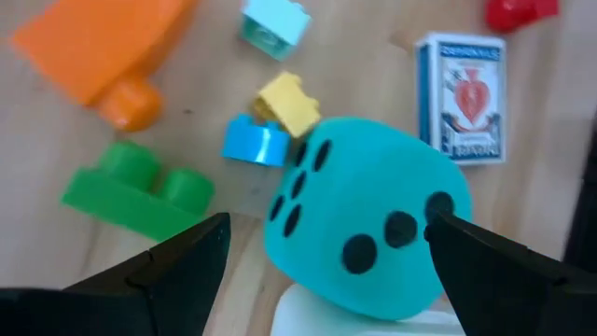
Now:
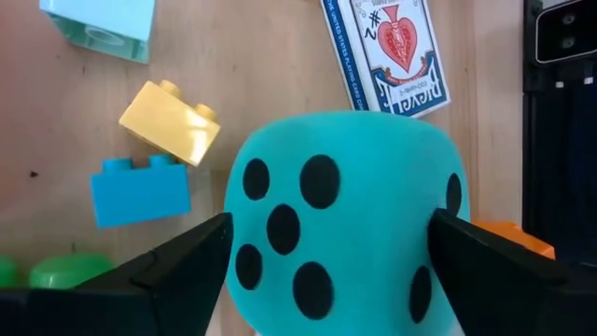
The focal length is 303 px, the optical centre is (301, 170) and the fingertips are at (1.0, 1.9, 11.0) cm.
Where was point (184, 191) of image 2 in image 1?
[282, 151]
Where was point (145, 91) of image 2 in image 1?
[282, 77]
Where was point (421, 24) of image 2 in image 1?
[494, 91]
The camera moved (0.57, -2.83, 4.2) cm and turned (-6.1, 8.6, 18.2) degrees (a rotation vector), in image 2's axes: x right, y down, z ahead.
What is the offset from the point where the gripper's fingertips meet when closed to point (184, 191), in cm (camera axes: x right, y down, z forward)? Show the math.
Match in image 1: (282, 151)
Lens distortion: small
Without the rotation = (282, 151) rotated by (6.1, -8.6, -18.2) degrees = (225, 132)
Disparity in y = 132 − 191 = -59 px
Pixels from centre = 132 − 170 = -38 px
Depth = (focal length × move down − pixels from centre × move ahead) ÷ disparity = (303 × (-2.83) − (-38) × 4.2) ÷ (-59) = (-857.49 − (-159.6)) ÷ (-59) = -697.89 ÷ (-59) = 11.8 cm
Right of the camera = (x − centre x) × depth ÷ focal length = (184 − 301) × 11.8 ÷ 303 = -4.6 cm
Down from the camera = (y − centre y) × depth ÷ focal length = (191 − 170) × 11.8 ÷ 303 = 0.8 cm
From the fingertips = (right, down, depth) − fingertips = (-4.6, 0.8, 11.8) − (1.0, 1.9, 11.0) = (-5.6, -1.1, 0.8) cm
If I closed now, would that point be between the fingertips? no
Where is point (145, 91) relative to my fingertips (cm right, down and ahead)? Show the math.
Match in image 1: (282, 77)
Lens distortion: small
Without the rotation = (282, 77) rotated by (6.1, -8.6, -18.2) degrees = (199, 57)
Disparity in x = 199 − 145 = 54 px
Pixels from centre = 199 − 301 = -102 px
Depth = (focal length × move right − pixels from centre × move ahead) ÷ disparity = (303 × 0.57 − (-102) × 4.2) ÷ 54 = (172.71 − (-428.4)) ÷ 54 = 601.11 ÷ 54 = 11.1 cm
Right of the camera = (x − centre x) × depth ÷ focal length = (145 − 301) × 11.1 ÷ 303 = -5.7 cm
Down from the camera = (y − centre y) × depth ÷ focal length = (91 − 170) × 11.1 ÷ 303 = -2.9 cm
From the fingertips = (right, down, depth) − fingertips = (-5.7, -2.9, 11.1) − (1.0, 1.9, 11.0) = (-6.7, -4.8, 0.1) cm
If I closed now, would that point be between the fingertips? no
